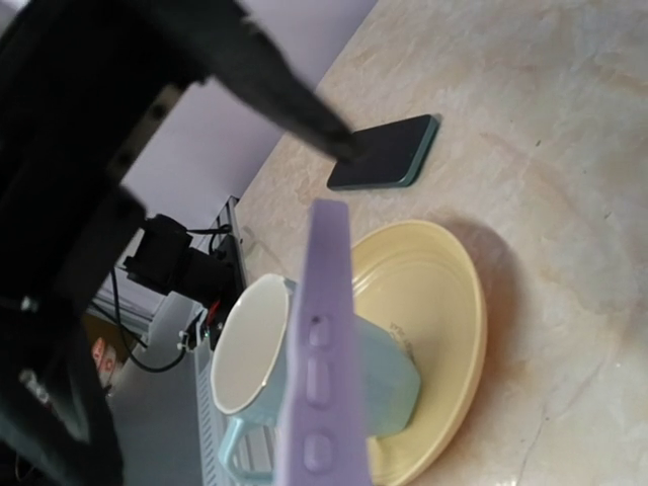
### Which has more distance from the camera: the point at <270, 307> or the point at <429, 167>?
The point at <429, 167>.

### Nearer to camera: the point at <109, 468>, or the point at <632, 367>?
The point at <109, 468>.

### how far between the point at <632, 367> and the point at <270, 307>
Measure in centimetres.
About 18.6 cm.

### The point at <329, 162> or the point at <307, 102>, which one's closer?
The point at <307, 102>.

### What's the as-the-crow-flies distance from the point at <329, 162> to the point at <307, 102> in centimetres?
About 49.5 cm.

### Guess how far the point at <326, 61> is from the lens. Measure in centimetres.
About 78.6 cm.

